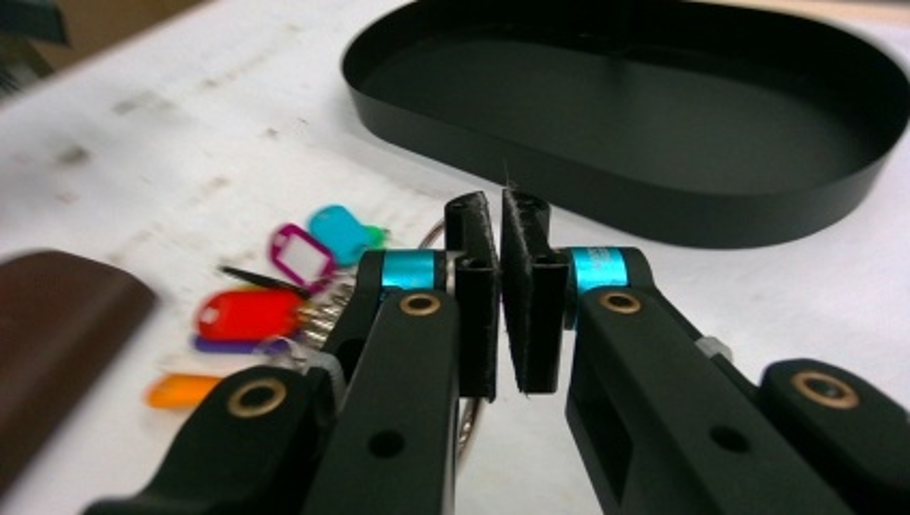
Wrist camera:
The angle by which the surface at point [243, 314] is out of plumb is 67°.
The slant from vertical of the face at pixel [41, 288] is 87°.
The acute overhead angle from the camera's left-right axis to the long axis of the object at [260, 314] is 3°.
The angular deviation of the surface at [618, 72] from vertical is 89°.
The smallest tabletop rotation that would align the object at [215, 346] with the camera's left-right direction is 6°.
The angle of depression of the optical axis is 48°.
